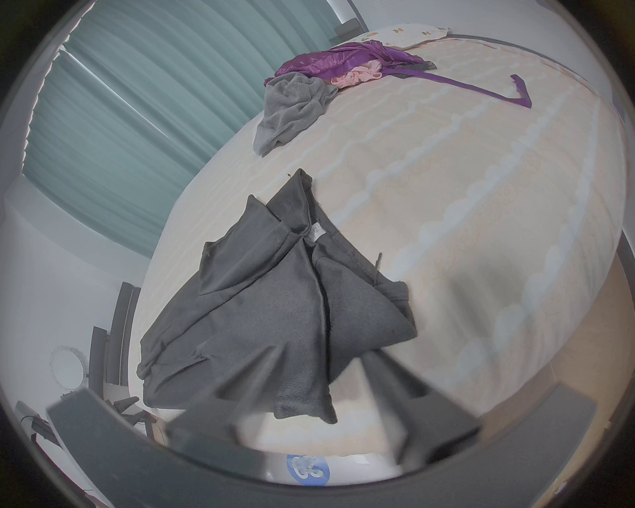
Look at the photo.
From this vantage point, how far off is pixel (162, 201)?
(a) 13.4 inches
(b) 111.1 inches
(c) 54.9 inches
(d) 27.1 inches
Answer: c
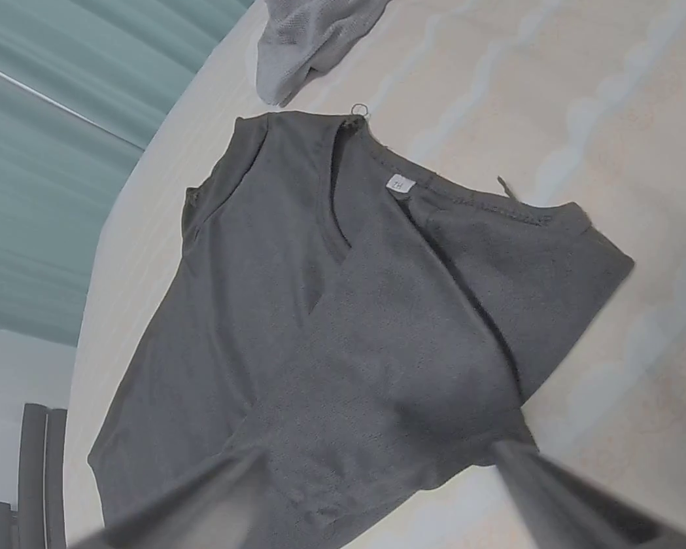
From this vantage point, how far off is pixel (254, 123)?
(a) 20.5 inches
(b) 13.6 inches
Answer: b
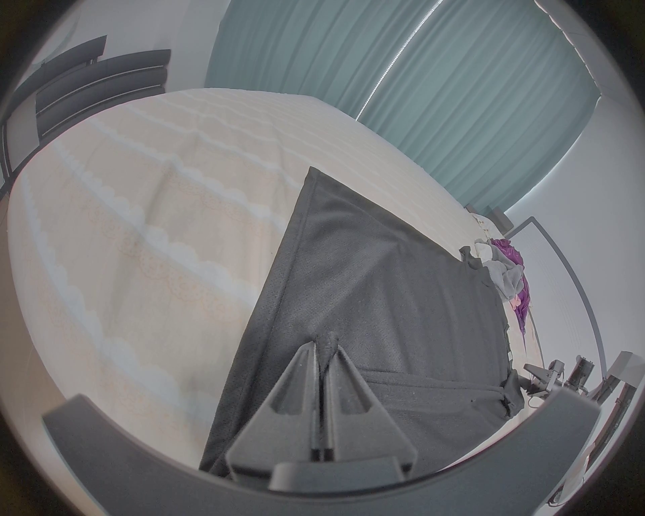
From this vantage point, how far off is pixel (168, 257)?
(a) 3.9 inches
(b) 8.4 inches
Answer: a
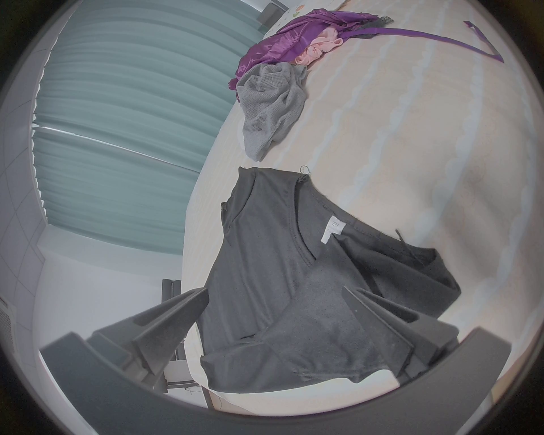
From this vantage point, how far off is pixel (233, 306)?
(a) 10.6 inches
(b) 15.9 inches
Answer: a
